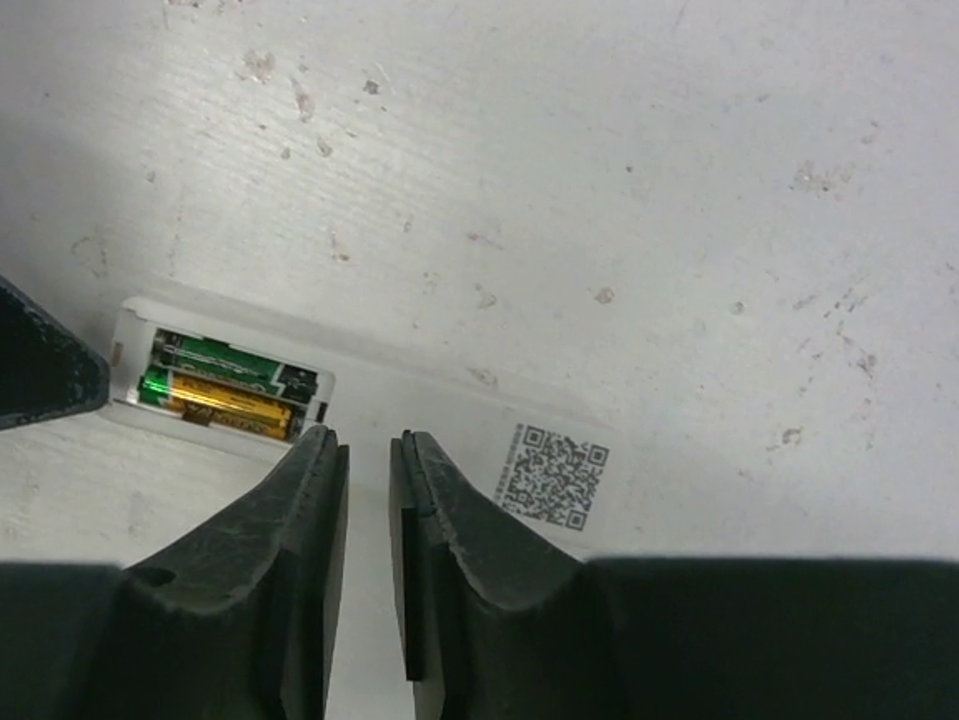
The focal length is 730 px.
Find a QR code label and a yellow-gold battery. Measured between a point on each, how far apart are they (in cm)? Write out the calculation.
QR code label: pixel (555, 465), depth ≈ 20.5 cm
Yellow-gold battery: pixel (207, 402), depth ≈ 19.9 cm
Gap across the image ≈ 9.9 cm
Depth gap = 20.5 − 19.9 = 0.6 cm
Straight-line distance = √(gap across the image² + depth gap²) = √(9.9² + 0.6²) = 9.9 cm
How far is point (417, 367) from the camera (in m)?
0.22
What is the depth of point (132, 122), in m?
0.21
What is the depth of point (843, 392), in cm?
23.1
